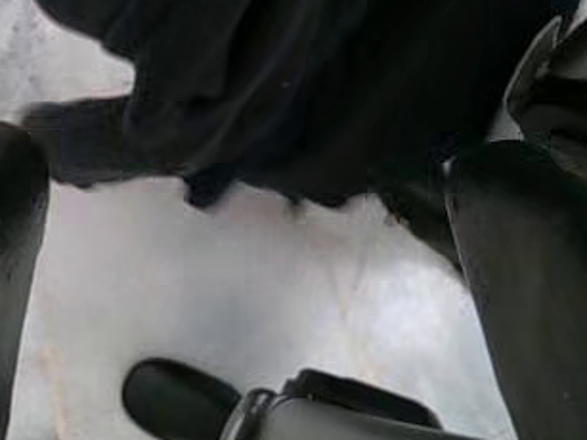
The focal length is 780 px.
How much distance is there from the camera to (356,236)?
77.3 cm

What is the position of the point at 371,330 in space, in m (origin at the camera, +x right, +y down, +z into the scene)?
(0.072, 0.102, 0.763)

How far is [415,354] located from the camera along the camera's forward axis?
2.526 ft

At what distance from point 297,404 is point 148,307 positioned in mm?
374

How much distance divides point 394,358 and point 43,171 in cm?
69.5

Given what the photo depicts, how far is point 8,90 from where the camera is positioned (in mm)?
720

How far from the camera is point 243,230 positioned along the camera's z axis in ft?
2.449

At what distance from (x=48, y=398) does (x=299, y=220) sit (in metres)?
0.282

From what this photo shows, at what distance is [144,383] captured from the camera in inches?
27.18

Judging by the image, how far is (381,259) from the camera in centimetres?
77.6

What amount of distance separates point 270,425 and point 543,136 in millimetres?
252

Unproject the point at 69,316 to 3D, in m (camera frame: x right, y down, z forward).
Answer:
(-0.203, 0.088, 0.700)

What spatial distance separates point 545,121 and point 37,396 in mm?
479

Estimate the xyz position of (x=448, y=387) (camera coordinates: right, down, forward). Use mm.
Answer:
(142, 154, 773)

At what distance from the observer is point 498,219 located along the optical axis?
3.66 inches

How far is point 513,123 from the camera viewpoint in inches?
19.87

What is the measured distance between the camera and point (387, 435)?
29.5 cm
